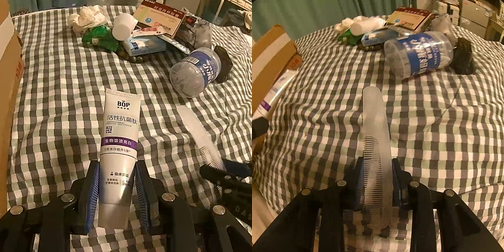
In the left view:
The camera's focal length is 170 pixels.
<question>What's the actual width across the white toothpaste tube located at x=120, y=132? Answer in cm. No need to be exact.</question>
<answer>Approximately 3 centimeters.</answer>
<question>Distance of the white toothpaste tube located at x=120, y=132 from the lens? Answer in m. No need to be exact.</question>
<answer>0.13 meters or so.</answer>
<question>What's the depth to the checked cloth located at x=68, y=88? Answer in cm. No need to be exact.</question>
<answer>The camera is 24 centimeters from the checked cloth located at x=68, y=88.</answer>
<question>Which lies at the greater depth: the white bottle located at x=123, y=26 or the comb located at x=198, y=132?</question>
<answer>The white bottle is deeper.</answer>
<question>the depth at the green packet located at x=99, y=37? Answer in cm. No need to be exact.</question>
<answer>28 centimeters, roughly.</answer>
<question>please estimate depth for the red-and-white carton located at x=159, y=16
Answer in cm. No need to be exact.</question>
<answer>I'd say 31 centimeters.</answer>
